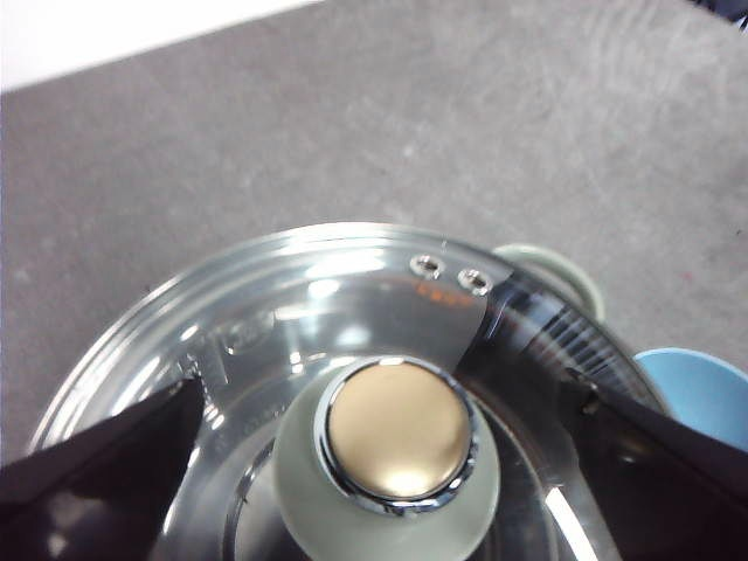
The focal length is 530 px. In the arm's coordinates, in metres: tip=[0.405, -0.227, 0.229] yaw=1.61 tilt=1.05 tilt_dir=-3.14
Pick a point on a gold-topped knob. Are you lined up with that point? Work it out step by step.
Gold-topped knob: pixel (399, 437)
Where the gripper would land, going straight down: (378, 421)
Gap right in the picture ≈ 0.006 m
Gap up in the picture ≈ -0.004 m
Picture right, in the arm's axes = (cos(yaw), sin(yaw)) = (cos(1.61), sin(1.61)) = (-0.039, 0.999)
Picture up, in the arm's axes = (-sin(yaw), cos(yaw)) = (-0.999, -0.039)
Move = gap right · picture right + gap up · picture up = 0.006 · (-0.039, 0.999) + (-0.004) · (-0.999, -0.039) = (0.004, 0.006) m
New position = tip + move = (0.405, -0.227) + (0.004, 0.006) = (0.409, -0.221) m
Distance to move = √(0.004² + 0.006²) = 0.007 m
Lined up (within 0.02 m)? 0.007 < 0.02, so yes
